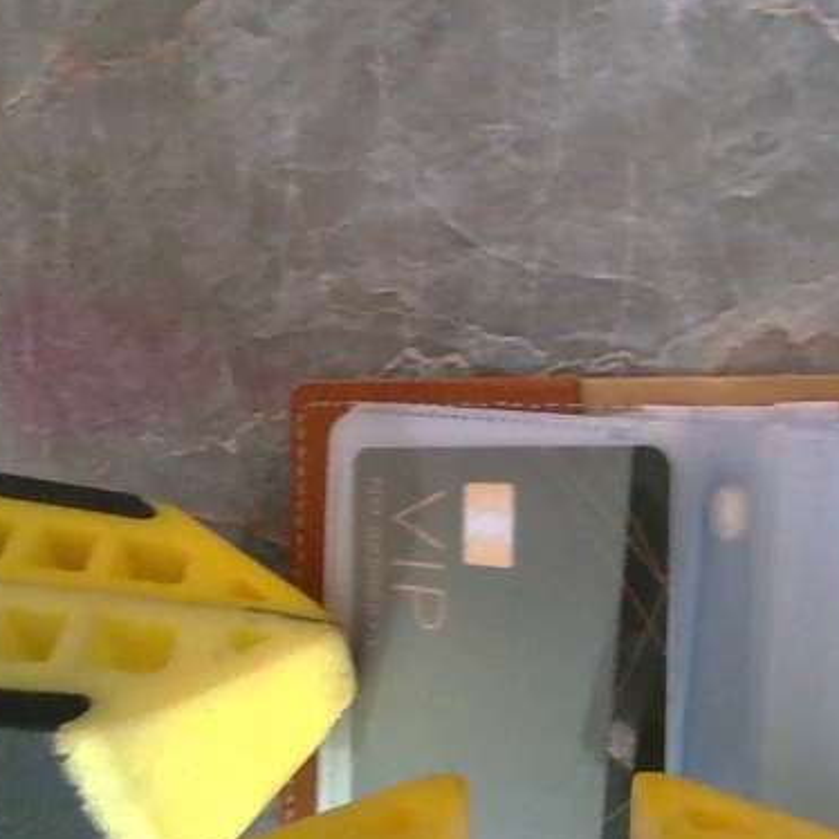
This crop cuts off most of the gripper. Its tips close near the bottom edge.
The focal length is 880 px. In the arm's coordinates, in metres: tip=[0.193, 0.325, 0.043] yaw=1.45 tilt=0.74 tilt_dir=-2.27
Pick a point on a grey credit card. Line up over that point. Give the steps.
Grey credit card: at (496, 629)
Going straight down, the gripper lands at: (638, 765)
Offset right in the image ≈ -0.022 m
Offset up in the image ≈ 0.014 m
Image right, in the arm's axes = (cos(yaw), sin(yaw)) = (cos(1.45), sin(1.45)) = (0.121, 0.993)
Image up, in the arm's axes = (-sin(yaw), cos(yaw)) = (-0.993, 0.121)
Move = offset right × image right + offset up × image up = -0.022 × (0.121, 0.993) + 0.014 × (-0.993, 0.121) = (-0.017, -0.020) m
Target = tip + move = (0.193, 0.325) + (-0.017, -0.020) = (0.176, 0.305) m
Length of the move = √((-0.017)² + (-0.020)²) = 0.026 m
Lined up before moving (within 0.02 m)? 0.026 ≥ 0.02, so no
